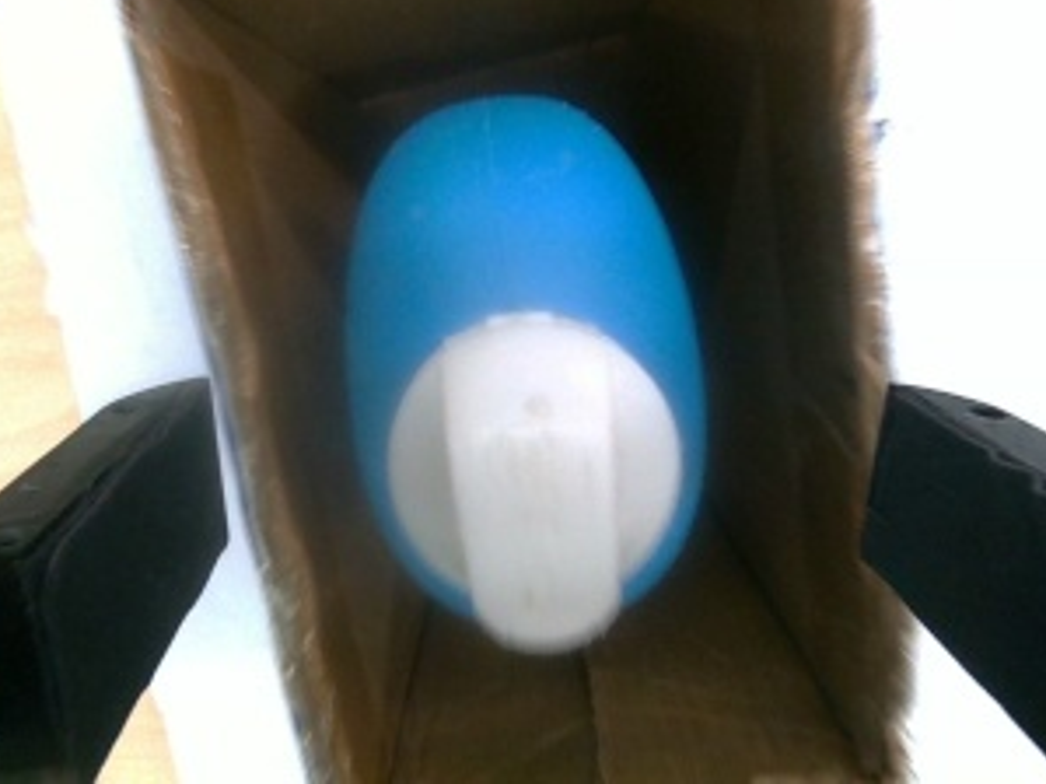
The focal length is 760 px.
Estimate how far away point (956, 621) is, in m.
0.080
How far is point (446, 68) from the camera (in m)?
0.230
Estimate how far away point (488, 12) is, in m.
0.177
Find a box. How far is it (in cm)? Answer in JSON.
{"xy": [309, 40], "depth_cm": 16.3}
